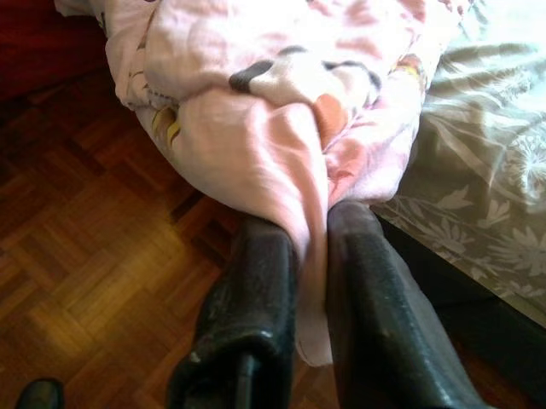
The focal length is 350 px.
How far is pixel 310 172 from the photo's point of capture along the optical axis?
0.261 ft

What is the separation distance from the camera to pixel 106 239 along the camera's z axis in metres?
0.787

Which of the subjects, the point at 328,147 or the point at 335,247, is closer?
the point at 335,247

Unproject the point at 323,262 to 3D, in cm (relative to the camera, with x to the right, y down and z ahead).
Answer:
(1.2, 1.3, 7.5)

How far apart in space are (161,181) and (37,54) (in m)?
0.439

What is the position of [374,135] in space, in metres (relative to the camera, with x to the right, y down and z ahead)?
(0.032, -0.021, 0.105)

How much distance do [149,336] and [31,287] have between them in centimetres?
26.8

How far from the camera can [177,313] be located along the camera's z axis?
732mm

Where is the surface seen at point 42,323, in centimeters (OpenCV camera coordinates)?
(-45.3, 24.3, 68.2)

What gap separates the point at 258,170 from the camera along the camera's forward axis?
0.258 ft

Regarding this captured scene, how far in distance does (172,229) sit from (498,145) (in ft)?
2.192

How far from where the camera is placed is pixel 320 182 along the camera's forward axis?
79mm

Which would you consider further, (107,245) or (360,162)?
(107,245)

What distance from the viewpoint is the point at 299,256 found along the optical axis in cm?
7.2

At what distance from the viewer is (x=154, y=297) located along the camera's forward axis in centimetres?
74.0

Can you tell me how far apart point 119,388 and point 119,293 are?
0.597 feet

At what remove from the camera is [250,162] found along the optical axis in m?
0.081

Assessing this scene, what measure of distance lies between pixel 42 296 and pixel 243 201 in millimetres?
805

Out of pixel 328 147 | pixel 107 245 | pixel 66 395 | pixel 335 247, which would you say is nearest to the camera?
pixel 335 247

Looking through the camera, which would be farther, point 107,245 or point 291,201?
point 107,245

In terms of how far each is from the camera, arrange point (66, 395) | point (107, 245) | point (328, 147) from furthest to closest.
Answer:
point (107, 245) → point (66, 395) → point (328, 147)

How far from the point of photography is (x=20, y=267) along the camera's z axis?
0.732 meters

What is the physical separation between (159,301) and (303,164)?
736 millimetres
